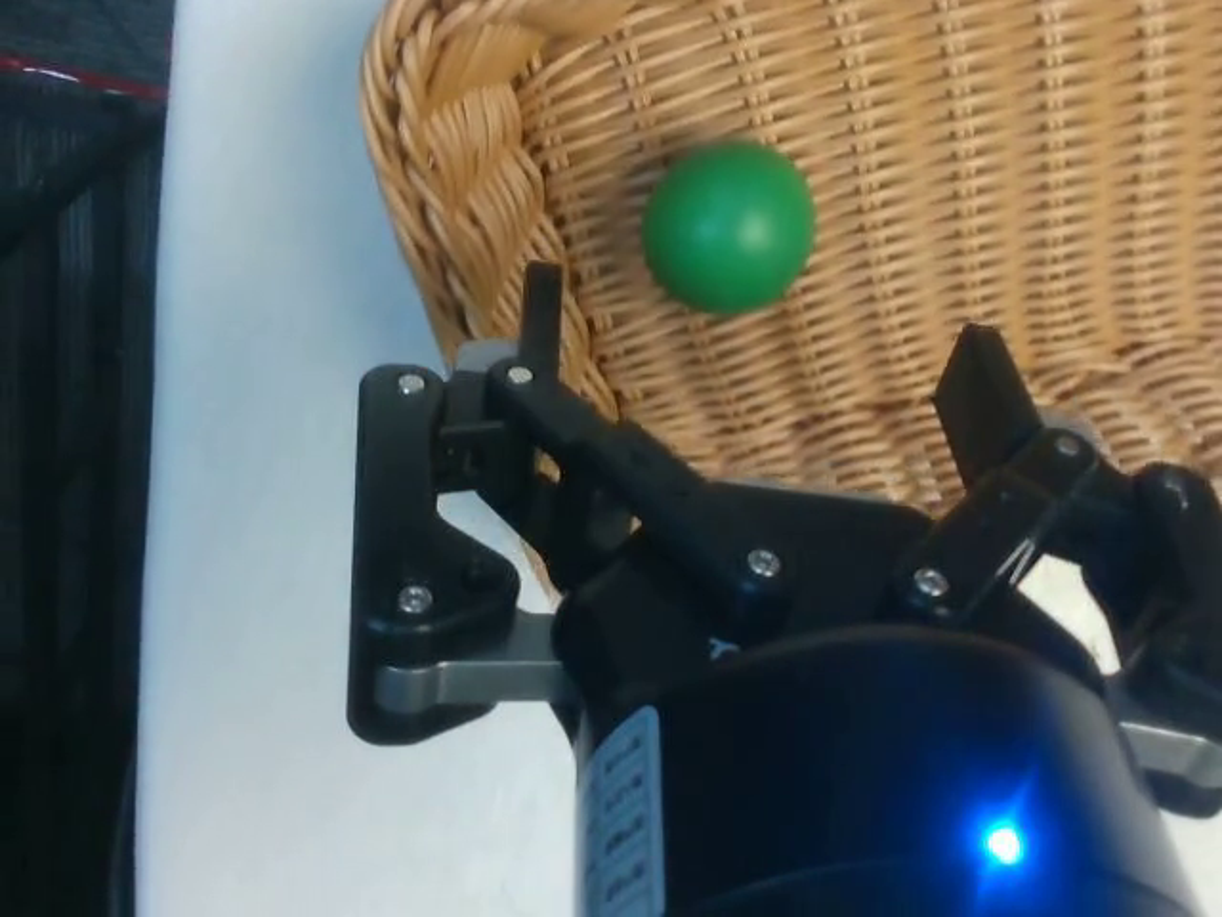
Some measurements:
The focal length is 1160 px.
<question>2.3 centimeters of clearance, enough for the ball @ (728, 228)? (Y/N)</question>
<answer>N</answer>
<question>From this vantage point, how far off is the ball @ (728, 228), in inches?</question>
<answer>approx. 10.2 inches</answer>
